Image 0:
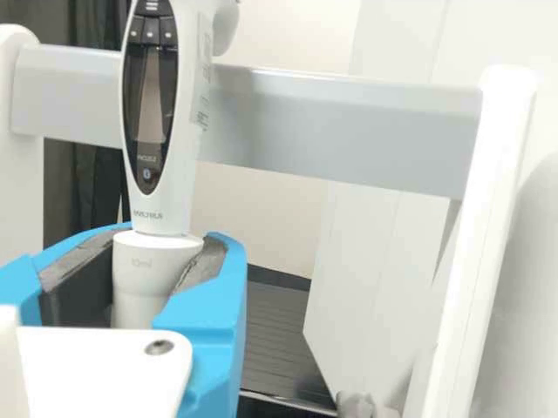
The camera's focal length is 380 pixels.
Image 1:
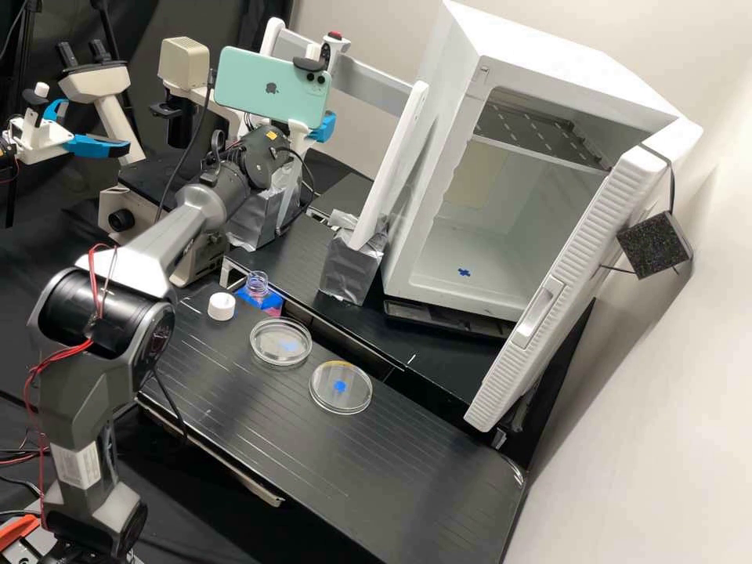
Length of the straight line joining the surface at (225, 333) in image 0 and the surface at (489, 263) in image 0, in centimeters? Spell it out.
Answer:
fourteen centimetres
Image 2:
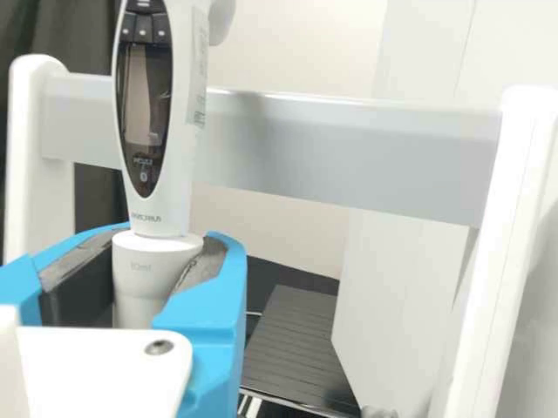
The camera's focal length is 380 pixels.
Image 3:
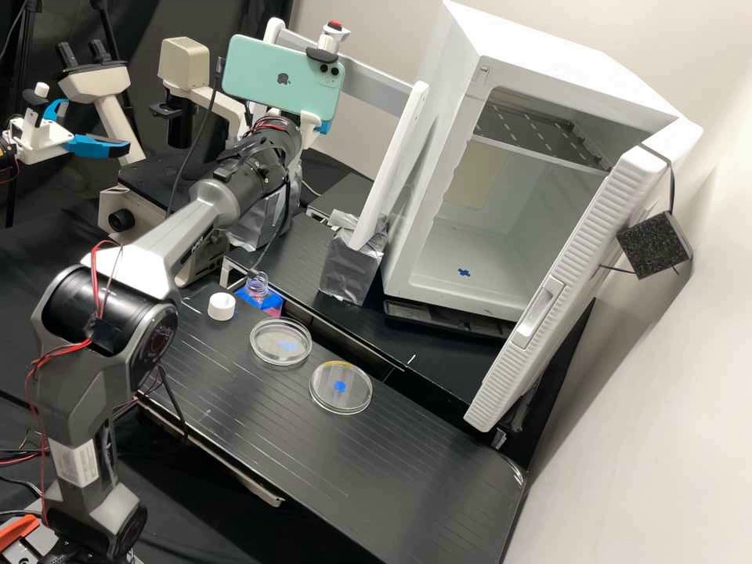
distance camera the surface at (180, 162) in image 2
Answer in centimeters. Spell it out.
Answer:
eleven centimetres
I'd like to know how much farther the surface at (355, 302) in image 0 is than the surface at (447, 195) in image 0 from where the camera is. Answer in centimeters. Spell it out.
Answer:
twenty-one centimetres
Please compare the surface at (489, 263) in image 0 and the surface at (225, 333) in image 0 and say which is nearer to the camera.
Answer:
the surface at (225, 333) in image 0
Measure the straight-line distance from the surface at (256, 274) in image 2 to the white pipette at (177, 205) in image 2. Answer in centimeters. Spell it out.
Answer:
one hundred two centimetres
